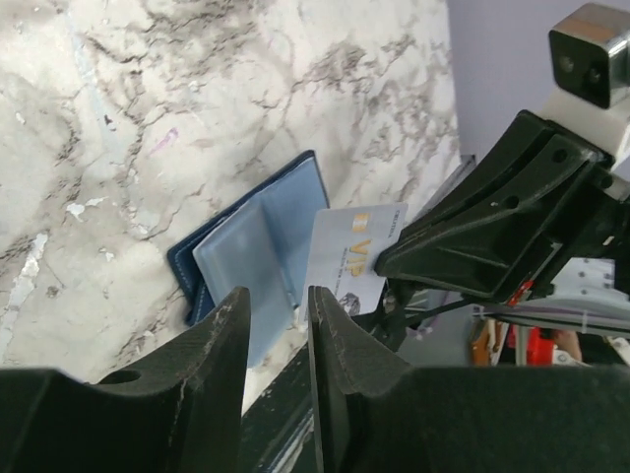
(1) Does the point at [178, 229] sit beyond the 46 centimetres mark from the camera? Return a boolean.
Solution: false
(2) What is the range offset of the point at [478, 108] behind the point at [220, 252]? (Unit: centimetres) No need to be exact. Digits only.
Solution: 46
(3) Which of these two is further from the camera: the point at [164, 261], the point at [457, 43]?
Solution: point at [457, 43]
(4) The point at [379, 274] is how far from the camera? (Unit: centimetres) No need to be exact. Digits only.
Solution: 25
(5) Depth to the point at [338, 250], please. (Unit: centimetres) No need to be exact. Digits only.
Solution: 24
